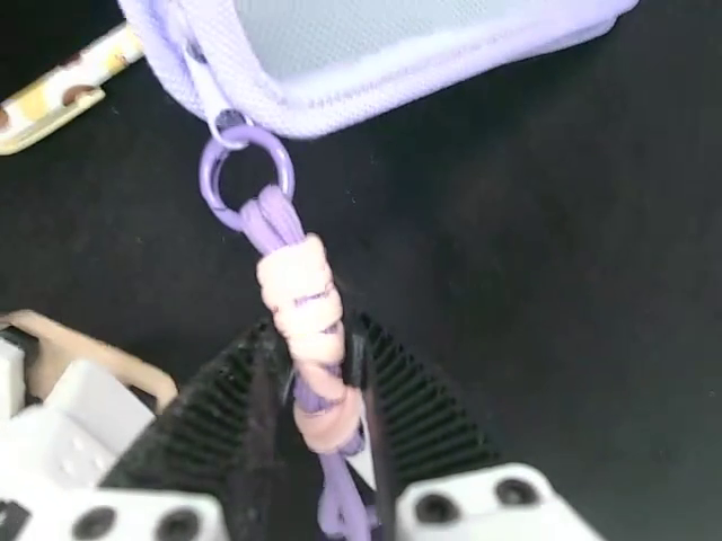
For this image, determine the depth of the surface at column 255, row 352. I need it in cm. Digits only. -> 11.8
For this image, determine the depth of the surface at column 630, row 351. I need it in cm. Digits only. -> 28.1
For this image, determine the depth of the surface at column 35, row 56. I need it in cm. Digits only. -> 18.3
For this image, determine the depth of the surface at column 76, row 224. I need it in cm. Digits only. -> 20.0
For this image, determine the depth of the surface at column 275, row 521. I need it in cm. Digits only. -> 24.8
For this image, determine the depth of the surface at column 593, row 290. I need it in cm. Digits only. -> 26.6
